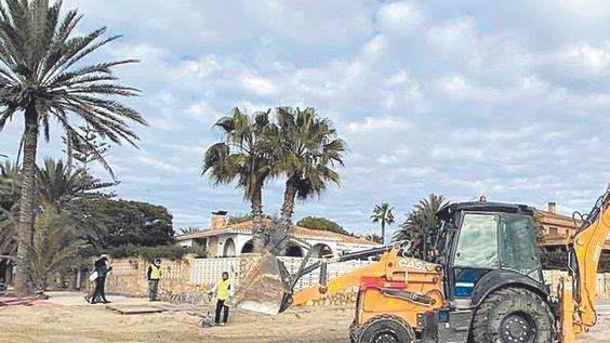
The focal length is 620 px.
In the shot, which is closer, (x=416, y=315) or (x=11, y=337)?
(x=416, y=315)

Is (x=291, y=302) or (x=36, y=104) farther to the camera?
(x=36, y=104)

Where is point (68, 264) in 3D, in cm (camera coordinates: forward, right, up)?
(3197, -1074, -457)

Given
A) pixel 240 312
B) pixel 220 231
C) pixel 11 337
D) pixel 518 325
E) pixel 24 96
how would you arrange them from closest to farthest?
pixel 518 325 → pixel 11 337 → pixel 240 312 → pixel 24 96 → pixel 220 231

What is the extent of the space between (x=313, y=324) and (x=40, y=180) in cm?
2665

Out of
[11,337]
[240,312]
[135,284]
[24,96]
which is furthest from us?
[135,284]

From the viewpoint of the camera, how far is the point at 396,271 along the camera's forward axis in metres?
9.21

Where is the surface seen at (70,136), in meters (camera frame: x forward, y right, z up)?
(25.34, -8.22, 1.10)

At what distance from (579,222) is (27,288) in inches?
806

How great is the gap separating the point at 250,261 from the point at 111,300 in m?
5.40

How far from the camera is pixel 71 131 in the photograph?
2541cm

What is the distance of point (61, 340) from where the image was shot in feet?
48.4

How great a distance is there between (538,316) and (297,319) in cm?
1065

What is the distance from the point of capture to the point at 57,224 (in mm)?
29974

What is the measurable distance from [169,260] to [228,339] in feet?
57.5

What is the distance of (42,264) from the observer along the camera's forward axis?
27.7 m

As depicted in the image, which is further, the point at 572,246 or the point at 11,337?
the point at 11,337

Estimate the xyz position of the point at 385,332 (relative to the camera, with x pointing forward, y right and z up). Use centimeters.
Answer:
(878, 117, -235)

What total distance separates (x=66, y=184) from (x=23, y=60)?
16641 millimetres

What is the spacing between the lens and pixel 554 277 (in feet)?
90.4

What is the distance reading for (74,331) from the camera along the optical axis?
16498mm

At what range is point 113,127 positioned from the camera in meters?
25.3

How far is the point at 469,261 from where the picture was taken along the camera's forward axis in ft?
29.9
